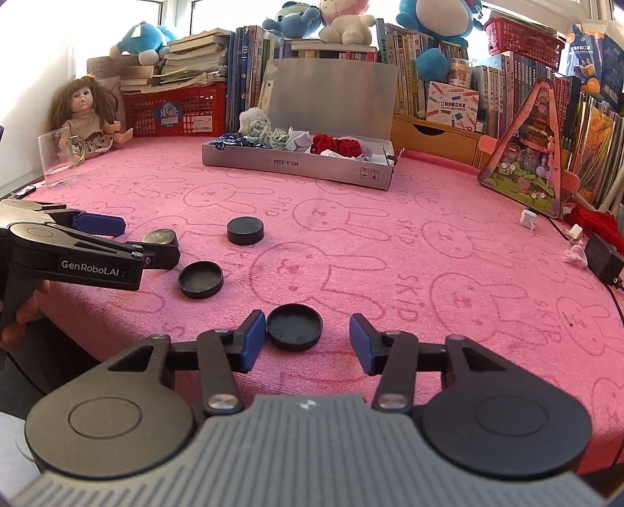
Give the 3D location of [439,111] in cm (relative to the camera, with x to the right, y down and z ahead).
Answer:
(29.0, -30.2, 54.7)

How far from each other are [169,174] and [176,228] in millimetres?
188

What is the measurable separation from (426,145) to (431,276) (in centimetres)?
46.6

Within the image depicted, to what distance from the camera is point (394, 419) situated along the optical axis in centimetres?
5.0

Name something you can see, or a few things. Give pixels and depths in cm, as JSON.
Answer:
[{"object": "upturned black lid", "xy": [295, 327], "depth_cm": 16.8}]

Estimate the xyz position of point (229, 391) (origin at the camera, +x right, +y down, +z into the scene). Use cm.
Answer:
(-1.9, 3.4, 6.1)

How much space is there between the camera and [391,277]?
0.726 ft

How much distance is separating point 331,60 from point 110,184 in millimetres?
525

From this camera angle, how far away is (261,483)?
3.5cm

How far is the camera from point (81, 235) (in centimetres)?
13.7

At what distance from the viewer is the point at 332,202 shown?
0.338 meters

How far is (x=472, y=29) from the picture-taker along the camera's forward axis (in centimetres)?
50.0

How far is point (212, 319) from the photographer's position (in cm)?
17.1

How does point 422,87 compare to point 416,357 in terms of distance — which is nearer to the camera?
point 416,357

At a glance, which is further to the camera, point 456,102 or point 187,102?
point 187,102

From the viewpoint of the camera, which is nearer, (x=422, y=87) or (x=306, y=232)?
(x=306, y=232)

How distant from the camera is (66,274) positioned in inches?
4.38

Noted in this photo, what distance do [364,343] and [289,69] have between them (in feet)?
2.210
